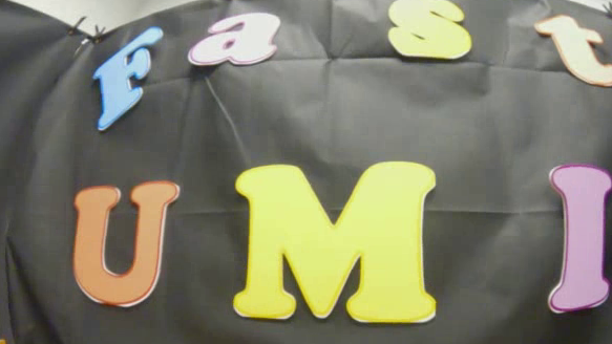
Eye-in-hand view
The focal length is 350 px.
[INFO] farthest of the surface at (297,31) and the surface at (142,260): the surface at (297,31)
[INFO] lens-to-surface at (322,170) distance: 26 inches
[INFO] deeper of the surface at (231,176) and the surface at (457,200): the surface at (231,176)
[INFO] farther object (the surface at (508,228) | the surface at (522,84)): the surface at (522,84)
